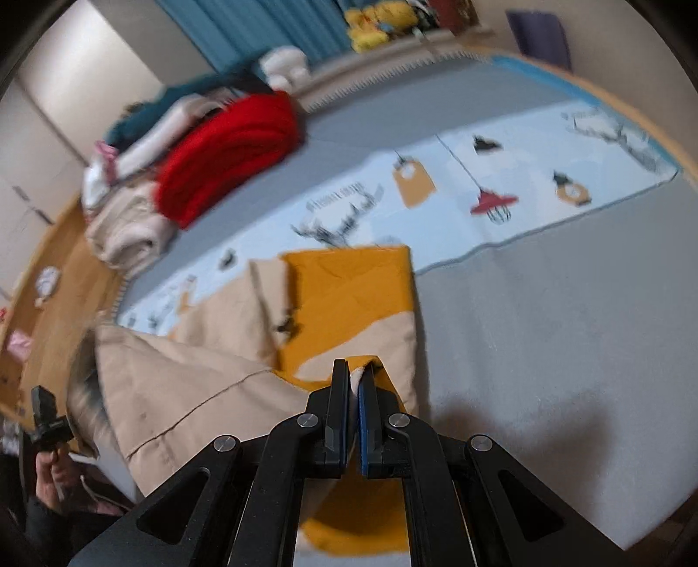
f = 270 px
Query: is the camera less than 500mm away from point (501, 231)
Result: yes
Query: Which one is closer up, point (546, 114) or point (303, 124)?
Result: point (546, 114)
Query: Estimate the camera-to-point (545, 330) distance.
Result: 214mm
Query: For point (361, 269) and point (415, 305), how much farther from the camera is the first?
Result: 49mm
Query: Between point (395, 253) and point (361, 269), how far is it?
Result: 49mm
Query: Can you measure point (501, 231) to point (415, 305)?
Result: 148mm
